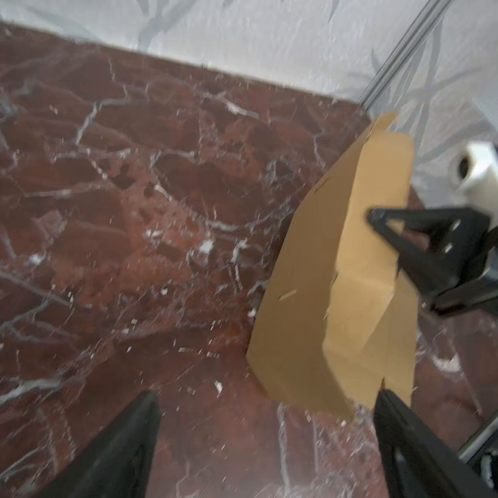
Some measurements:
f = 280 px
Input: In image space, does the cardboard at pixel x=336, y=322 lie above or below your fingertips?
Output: Above
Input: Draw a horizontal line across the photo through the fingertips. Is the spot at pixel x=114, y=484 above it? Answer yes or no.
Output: No
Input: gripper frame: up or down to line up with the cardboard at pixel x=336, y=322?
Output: Down
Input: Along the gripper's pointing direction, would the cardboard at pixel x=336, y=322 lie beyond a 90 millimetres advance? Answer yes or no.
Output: Yes
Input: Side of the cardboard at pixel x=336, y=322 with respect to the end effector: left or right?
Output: right
